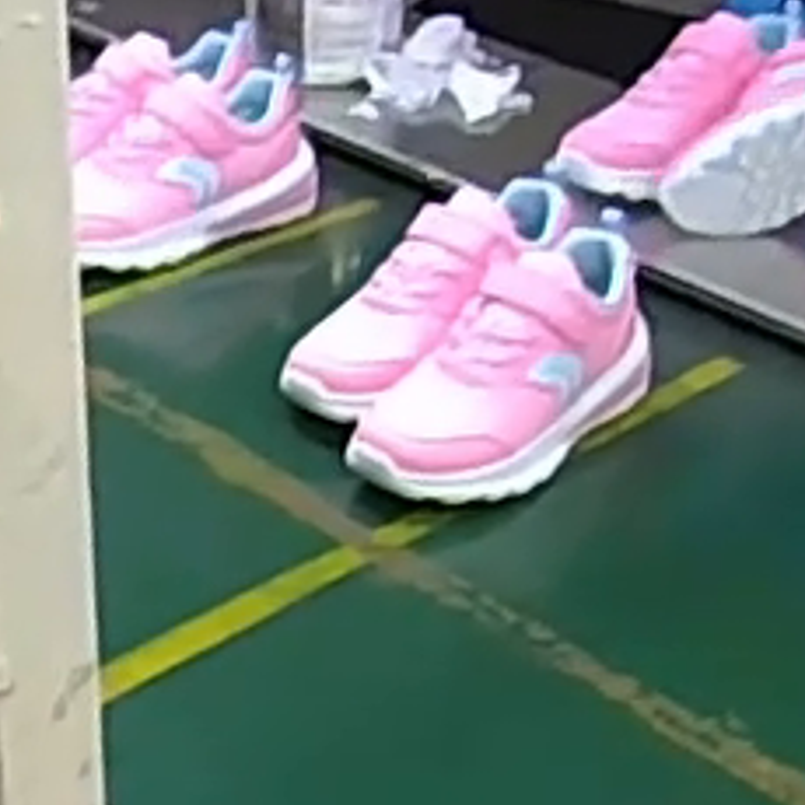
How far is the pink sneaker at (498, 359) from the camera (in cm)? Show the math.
Edges: (626, 239), (380, 487)
Real span parallel to the image plane ≈ 22.2 cm
Span in pixels = √((626 − 380)² + (487 − 239)²) = 349 px
Focal length ≈ 1990 px
Depth = focal length × real span ÷ span in pixels = 1990 × 22.2 ÷ 349 = 126.6 cm
